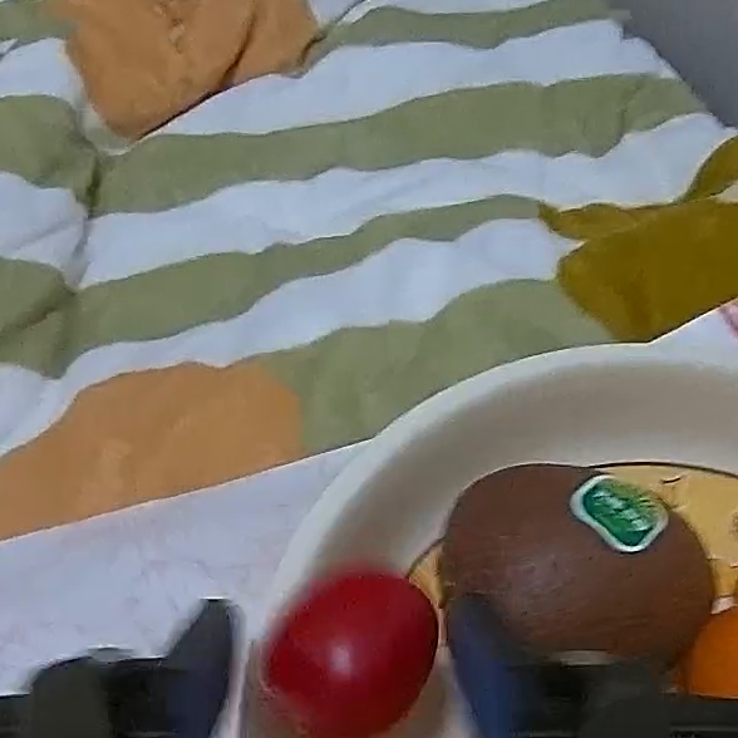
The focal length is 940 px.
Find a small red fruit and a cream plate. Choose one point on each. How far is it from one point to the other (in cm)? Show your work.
Small red fruit: at (350, 655), depth: about 15.7 cm
Cream plate: at (613, 399), depth: about 23.3 cm
Gap in the image plane: about 8.1 cm
Depth gap = 23.3 - 15.7 = 7.6 cm
Total distance = sqrt(gap in the image plane^2 + depth gap^2) = sqrt(8.1^2 + 7.6^2) = 11.1 cm
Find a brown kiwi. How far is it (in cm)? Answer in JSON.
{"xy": [580, 580], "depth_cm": 17.8}
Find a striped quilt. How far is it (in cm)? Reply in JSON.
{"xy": [48, 212], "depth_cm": 55.7}
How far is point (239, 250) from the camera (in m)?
0.577
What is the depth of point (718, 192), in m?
0.513
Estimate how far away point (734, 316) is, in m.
0.305
